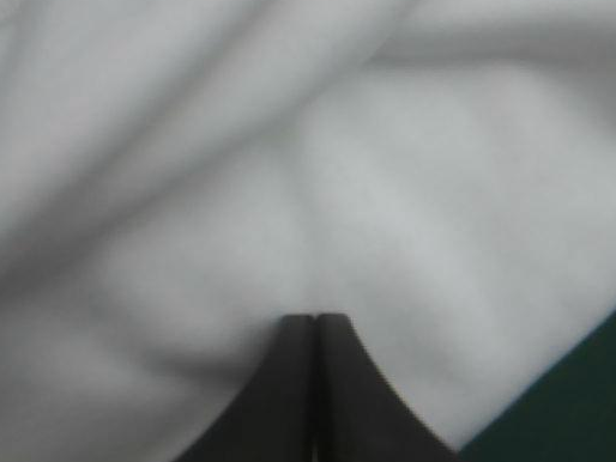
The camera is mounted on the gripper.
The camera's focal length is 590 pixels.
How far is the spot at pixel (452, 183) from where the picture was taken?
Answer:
~133 millimeters
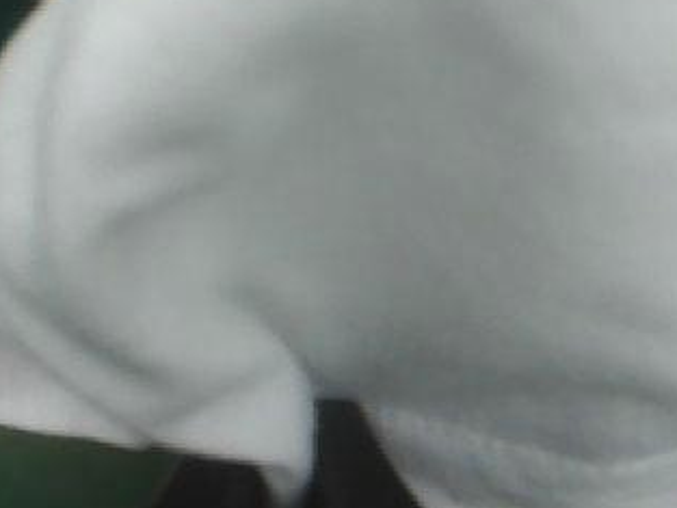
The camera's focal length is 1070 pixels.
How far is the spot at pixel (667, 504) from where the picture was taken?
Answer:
~125 millimeters
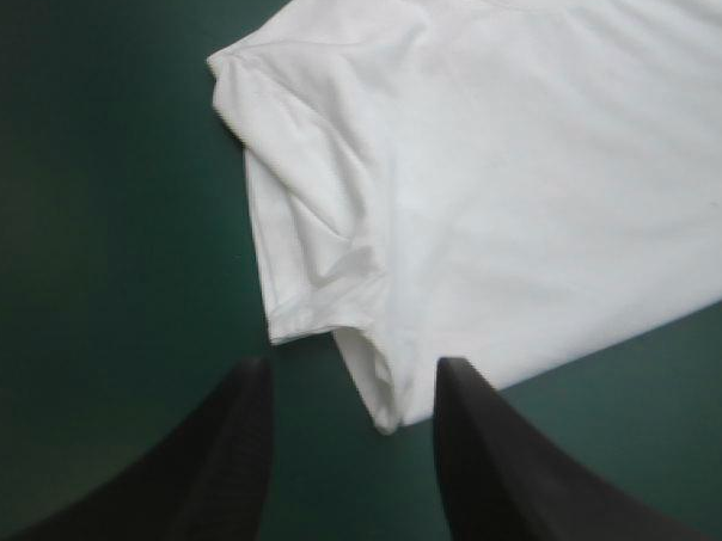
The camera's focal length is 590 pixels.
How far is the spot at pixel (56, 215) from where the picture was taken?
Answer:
~390 millimeters
